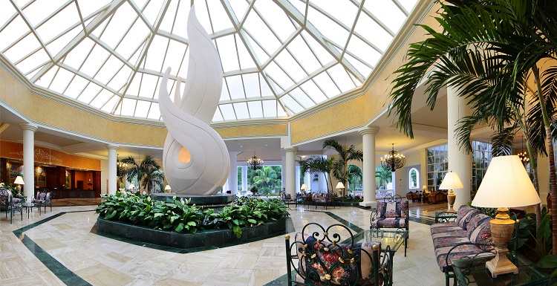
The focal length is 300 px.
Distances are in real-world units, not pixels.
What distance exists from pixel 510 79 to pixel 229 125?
16908 mm

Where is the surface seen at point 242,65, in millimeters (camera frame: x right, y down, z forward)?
(-1866, -4001, 15492)

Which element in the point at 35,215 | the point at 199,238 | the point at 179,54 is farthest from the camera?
the point at 179,54

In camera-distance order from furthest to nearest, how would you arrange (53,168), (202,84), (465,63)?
(53,168)
(202,84)
(465,63)

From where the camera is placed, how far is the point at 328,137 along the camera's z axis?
600 inches

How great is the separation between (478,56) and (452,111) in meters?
3.39

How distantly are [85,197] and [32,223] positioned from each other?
18162 millimetres

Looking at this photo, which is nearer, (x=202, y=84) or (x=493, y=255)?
(x=493, y=255)

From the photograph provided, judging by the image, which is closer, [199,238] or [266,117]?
[199,238]

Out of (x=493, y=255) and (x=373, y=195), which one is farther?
(x=373, y=195)

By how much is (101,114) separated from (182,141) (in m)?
11.0

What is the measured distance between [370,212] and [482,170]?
9.10m

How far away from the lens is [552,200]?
2.77m

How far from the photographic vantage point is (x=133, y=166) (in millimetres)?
21031

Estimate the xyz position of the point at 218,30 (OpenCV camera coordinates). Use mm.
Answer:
(-2752, -5162, 13766)

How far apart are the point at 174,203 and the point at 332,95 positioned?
33.1 ft

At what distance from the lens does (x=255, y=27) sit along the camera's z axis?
13016 millimetres

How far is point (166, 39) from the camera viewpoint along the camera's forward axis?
1395 centimetres

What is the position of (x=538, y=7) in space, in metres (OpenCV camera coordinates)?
(1.88, -0.98, 2.16)

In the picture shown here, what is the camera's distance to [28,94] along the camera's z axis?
1224cm

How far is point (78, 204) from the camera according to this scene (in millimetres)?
17156

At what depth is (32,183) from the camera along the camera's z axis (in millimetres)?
12203

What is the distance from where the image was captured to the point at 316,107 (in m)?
15.7
